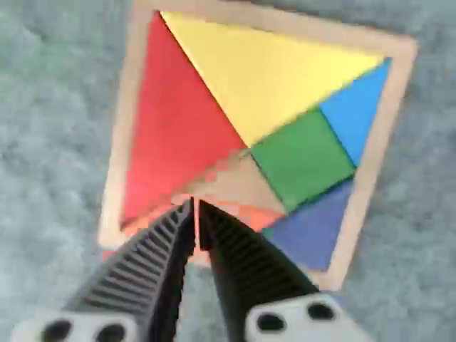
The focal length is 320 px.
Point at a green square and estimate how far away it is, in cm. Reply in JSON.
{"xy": [303, 159], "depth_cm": 14.5}
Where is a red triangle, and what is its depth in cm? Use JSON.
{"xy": [184, 132], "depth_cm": 14.7}
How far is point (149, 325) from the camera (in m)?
0.073
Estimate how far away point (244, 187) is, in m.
0.150
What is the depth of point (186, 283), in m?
0.166
